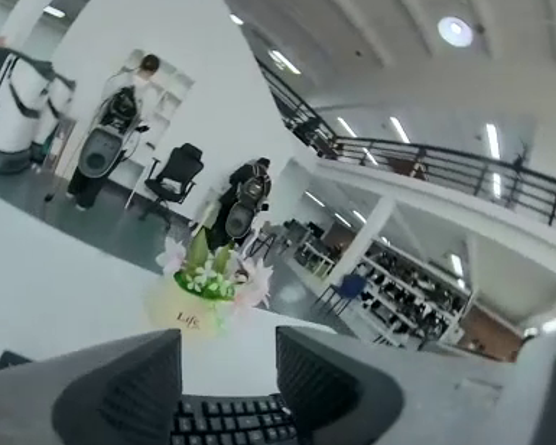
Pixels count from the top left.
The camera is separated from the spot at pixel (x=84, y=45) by 4.8 ft.
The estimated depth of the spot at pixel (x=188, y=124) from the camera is 8.3 ft.
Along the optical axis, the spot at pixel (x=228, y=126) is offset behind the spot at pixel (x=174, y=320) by 8.3 ft.
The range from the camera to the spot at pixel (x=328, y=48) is 16.0 ft.
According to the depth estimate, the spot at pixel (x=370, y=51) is 14.6 ft from the camera.
